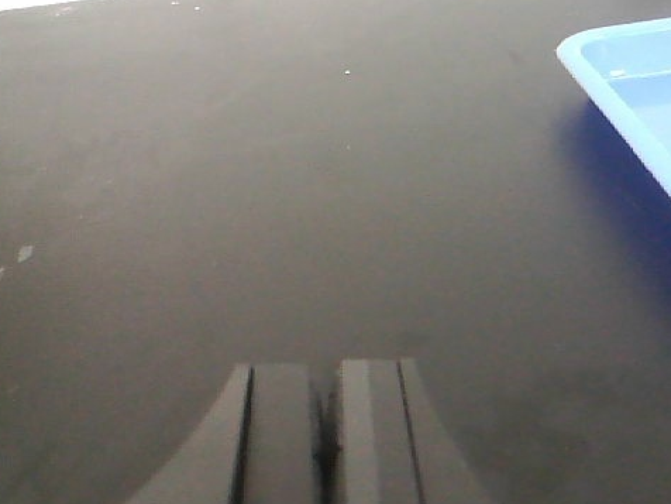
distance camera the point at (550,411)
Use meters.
Around 0.26 m
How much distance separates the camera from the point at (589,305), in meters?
Around 0.30 m
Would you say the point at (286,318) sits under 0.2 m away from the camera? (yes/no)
No
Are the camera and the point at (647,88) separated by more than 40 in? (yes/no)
No
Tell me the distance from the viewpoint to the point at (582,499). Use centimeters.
Around 23 cm
